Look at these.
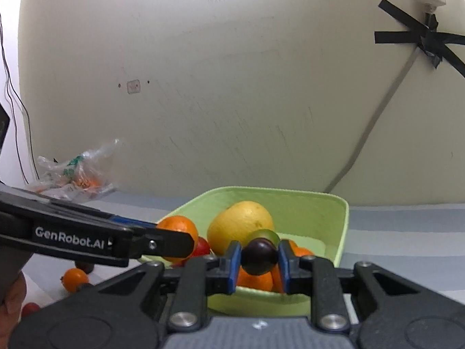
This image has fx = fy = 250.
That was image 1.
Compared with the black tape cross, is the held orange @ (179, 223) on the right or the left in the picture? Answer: Left
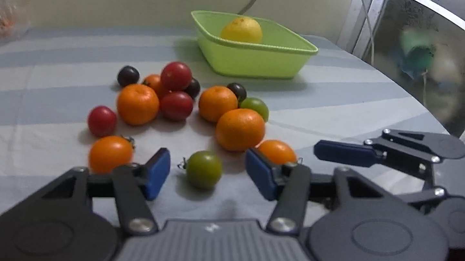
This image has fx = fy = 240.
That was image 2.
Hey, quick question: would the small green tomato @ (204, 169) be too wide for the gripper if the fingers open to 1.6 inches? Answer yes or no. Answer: No
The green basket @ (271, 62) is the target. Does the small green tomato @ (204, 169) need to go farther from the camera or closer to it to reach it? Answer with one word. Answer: Farther
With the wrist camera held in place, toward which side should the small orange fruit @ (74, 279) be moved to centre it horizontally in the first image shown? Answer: Right
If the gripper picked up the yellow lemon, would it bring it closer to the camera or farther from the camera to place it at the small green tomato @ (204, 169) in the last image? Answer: Closer
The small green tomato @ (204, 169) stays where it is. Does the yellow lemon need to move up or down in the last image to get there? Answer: Down
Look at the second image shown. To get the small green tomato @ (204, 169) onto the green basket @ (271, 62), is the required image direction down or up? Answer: Up
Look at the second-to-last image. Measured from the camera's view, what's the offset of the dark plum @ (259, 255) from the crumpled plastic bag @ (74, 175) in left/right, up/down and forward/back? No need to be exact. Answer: Right 16 inches; down 2 inches; back 13 inches
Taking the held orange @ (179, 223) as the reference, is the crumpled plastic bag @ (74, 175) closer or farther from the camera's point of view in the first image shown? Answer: Farther
